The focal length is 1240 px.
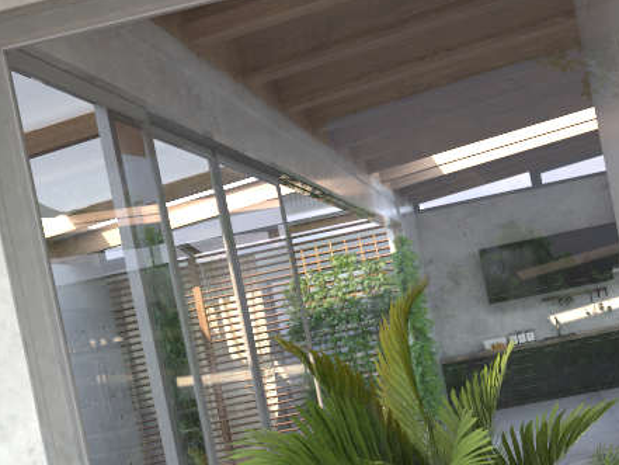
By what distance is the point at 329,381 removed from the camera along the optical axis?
3238 millimetres

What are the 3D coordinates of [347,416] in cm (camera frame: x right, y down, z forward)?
(10, 48, 323)

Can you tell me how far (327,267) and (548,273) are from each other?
22.4 inches

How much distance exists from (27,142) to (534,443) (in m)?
1.56

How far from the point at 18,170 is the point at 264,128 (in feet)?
2.18

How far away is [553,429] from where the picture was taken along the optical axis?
10.3 feet

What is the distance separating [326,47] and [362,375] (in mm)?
854

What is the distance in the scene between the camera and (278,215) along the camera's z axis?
3.28 meters

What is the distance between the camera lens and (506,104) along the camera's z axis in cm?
319

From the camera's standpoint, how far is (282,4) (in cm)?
330

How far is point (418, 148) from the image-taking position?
3.22m

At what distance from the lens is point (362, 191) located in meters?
3.24

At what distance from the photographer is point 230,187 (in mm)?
3303

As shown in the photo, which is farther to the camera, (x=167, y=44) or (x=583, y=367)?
(x=167, y=44)

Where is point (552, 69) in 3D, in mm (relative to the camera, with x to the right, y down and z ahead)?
(614, -409, 3175)

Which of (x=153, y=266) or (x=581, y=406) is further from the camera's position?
(x=153, y=266)

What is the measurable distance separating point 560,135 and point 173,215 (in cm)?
103

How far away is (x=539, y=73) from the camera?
10.4 ft

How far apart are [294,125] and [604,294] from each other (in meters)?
0.91

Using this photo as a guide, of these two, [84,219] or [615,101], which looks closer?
[615,101]

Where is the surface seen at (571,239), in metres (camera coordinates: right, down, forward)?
(0.67, 0.02, 3.15)
